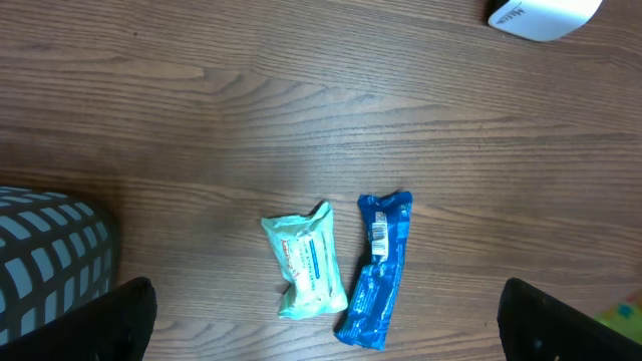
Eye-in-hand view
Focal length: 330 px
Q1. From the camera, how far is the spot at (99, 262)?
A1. 28.5 centimetres

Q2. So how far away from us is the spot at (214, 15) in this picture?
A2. 33.6 centimetres

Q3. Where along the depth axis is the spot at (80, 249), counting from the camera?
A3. 25.7 centimetres

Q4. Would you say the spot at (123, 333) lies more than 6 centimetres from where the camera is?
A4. yes

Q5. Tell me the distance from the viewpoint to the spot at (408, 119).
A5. 37.9 centimetres

